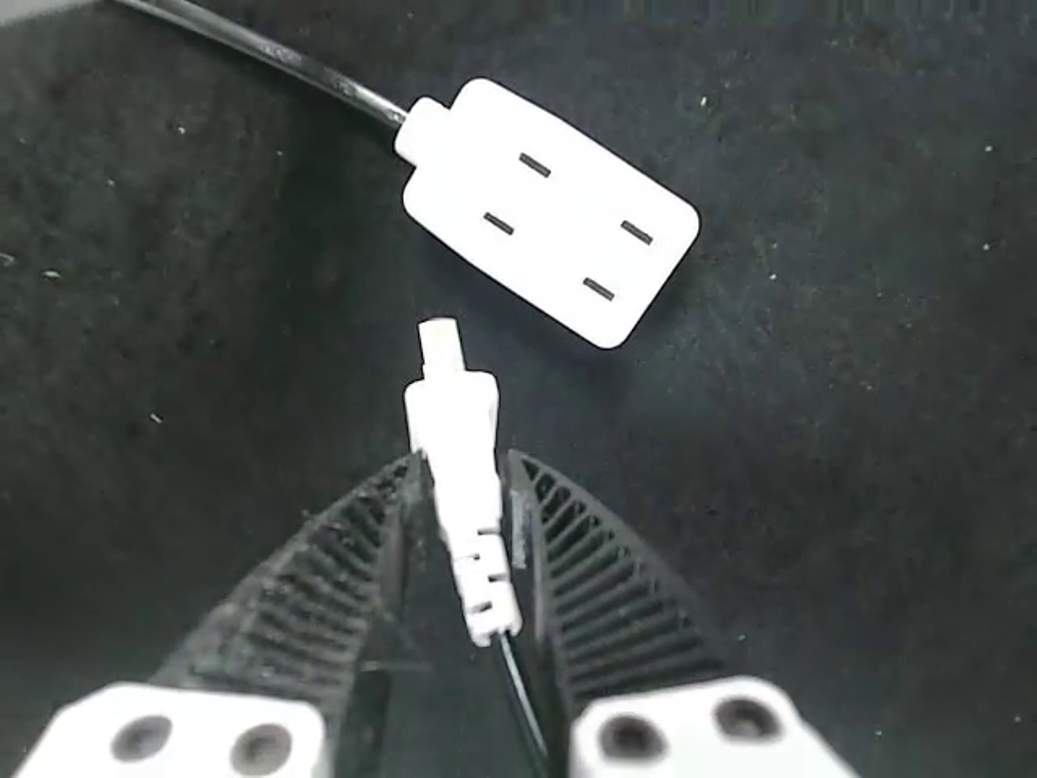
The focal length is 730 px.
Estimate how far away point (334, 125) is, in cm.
14.7
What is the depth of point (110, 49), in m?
0.14
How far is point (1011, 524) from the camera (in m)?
0.16
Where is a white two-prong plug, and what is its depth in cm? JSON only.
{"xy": [457, 438], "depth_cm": 12.3}
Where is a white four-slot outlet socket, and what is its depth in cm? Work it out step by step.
Location: (551, 211)
Endpoints: (406, 118), (661, 288)
Size in the image = sqrt((661 - 406)^2 + (288 - 118)^2) = 306 px
True size: about 5.5 cm
Depth = focal length * true size / size in the image = 730 * 5.5 / 306 = 13.1 cm
